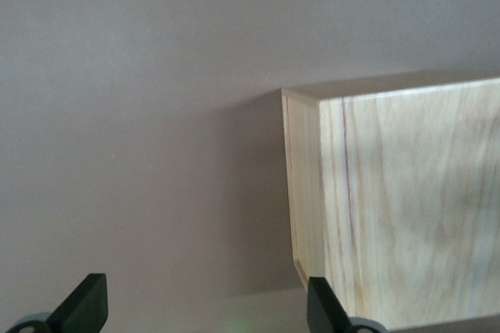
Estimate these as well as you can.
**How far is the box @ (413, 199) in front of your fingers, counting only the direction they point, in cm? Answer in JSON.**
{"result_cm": 27}

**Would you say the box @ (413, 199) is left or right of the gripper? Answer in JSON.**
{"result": "right"}

